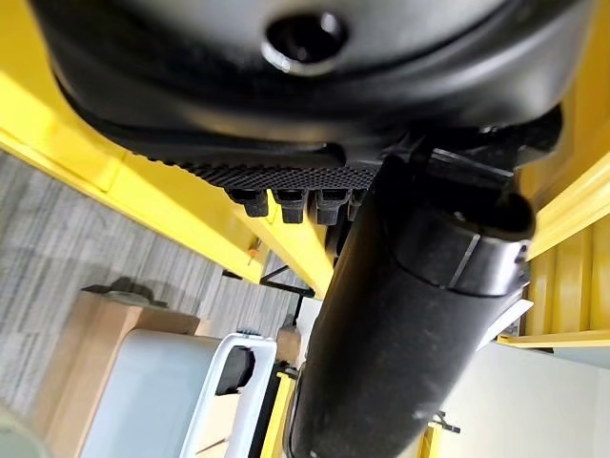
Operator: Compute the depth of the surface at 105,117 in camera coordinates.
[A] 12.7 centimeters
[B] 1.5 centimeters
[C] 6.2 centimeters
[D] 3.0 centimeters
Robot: C
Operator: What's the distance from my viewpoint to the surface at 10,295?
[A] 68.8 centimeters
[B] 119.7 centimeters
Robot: A
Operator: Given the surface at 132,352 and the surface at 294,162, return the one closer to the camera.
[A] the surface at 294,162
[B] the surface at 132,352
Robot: A
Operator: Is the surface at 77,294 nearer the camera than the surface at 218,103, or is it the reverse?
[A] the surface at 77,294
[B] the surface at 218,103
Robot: B
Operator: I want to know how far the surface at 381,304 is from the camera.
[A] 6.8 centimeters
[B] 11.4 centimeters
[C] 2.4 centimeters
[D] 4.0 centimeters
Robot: A
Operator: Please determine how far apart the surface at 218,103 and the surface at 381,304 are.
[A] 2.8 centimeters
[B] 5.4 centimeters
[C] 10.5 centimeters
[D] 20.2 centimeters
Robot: B
